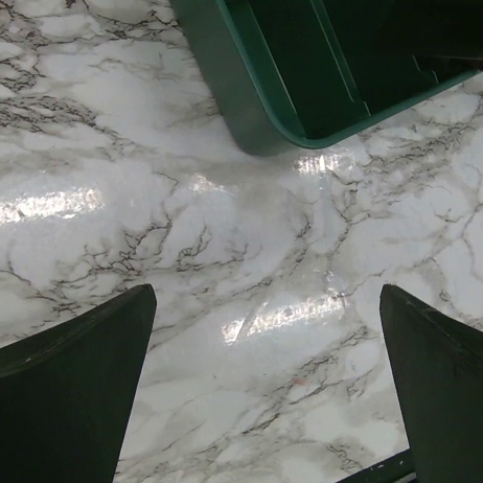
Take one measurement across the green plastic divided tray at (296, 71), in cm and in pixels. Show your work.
Real size ≈ 17.1 cm
Opposite edges: (202, 71), (476, 71)
Apparent size = 476 - 202 = 274 px
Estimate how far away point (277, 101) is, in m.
0.301
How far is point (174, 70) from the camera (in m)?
0.271
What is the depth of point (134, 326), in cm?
13.1
